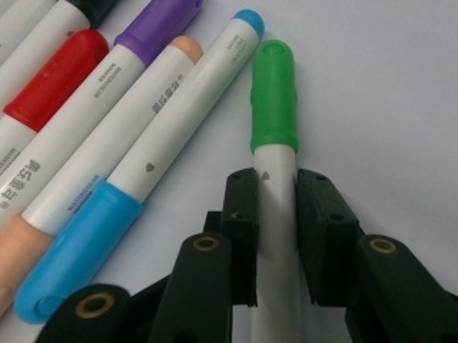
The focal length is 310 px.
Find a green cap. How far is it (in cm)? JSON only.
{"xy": [272, 92], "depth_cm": 9.5}
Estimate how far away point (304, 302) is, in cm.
8.8
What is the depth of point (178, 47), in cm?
12.4
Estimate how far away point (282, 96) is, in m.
0.10
